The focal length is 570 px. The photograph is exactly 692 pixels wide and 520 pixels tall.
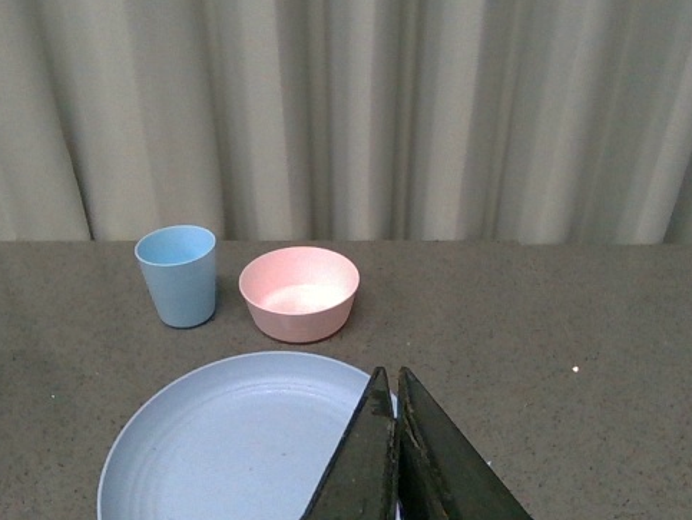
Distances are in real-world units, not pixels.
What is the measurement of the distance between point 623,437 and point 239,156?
1.670 feet

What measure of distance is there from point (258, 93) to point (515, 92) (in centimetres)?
30.1

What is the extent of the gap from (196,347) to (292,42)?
0.345 meters

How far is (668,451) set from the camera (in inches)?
17.37

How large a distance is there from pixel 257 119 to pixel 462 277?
301 mm

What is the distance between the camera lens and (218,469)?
0.412 meters

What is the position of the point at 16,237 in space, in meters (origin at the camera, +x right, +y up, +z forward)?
(-0.434, 0.030, 0.735)

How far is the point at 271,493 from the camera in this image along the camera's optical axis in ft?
1.299

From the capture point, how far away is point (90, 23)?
0.596 m

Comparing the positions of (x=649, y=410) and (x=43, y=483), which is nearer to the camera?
(x=43, y=483)

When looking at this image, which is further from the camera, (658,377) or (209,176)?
(209,176)

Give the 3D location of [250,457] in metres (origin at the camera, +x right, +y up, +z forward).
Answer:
(-0.071, -0.146, 0.422)

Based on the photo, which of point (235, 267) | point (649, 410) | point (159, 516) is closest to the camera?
point (159, 516)

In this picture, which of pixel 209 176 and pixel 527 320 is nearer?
pixel 527 320

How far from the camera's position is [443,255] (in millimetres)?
710

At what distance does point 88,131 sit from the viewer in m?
0.676

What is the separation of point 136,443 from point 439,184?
0.457 meters

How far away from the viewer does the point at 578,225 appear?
0.747m

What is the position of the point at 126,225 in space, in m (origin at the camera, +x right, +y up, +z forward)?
(-0.288, 0.045, 0.741)

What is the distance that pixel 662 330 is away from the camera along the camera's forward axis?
1.885 ft

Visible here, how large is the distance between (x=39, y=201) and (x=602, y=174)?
2.329ft

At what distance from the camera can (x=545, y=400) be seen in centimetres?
48.8

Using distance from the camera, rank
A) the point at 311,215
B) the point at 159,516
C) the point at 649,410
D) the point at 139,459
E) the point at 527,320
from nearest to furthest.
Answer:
the point at 159,516
the point at 139,459
the point at 649,410
the point at 527,320
the point at 311,215
